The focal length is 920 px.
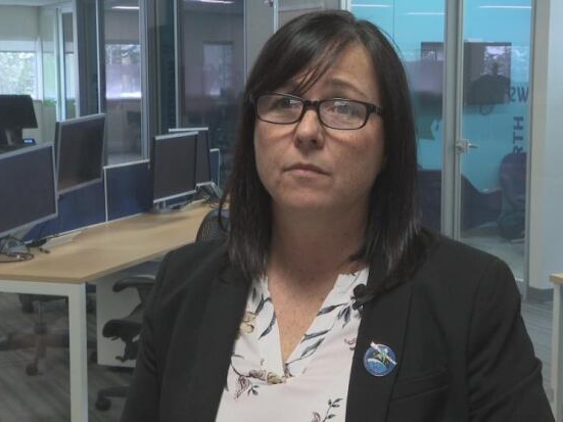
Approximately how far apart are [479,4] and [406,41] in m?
0.56

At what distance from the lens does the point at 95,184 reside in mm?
4509

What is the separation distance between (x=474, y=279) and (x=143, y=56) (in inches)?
295

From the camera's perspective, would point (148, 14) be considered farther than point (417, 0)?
Yes

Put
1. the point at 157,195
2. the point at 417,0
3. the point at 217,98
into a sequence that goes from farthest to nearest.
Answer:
1. the point at 217,98
2. the point at 417,0
3. the point at 157,195

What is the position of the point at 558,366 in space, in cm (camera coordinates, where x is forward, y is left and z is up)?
(373, -112, -63)

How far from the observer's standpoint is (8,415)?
13.1ft

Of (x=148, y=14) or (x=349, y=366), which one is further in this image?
(x=148, y=14)

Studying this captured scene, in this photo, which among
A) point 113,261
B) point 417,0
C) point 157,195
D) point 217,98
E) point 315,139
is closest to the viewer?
point 315,139

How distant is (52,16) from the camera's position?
6.50m

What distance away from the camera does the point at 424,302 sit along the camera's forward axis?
3.42 feet

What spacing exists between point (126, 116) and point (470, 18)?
3829 millimetres

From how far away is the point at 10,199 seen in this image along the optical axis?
3663 millimetres

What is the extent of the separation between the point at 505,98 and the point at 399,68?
4179 mm

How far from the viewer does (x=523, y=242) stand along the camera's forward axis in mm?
4657

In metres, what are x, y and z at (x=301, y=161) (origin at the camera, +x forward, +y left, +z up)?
(1.02, -0.02, 0.05)

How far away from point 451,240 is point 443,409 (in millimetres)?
211

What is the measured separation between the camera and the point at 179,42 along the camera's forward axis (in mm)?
8079

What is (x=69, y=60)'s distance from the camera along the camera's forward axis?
7.10 metres

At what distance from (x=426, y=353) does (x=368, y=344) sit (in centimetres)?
7

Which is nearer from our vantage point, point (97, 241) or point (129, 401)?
point (129, 401)

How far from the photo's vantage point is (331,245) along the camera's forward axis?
112cm

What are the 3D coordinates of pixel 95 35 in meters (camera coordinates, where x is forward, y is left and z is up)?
(8.16, 1.64, 1.55)
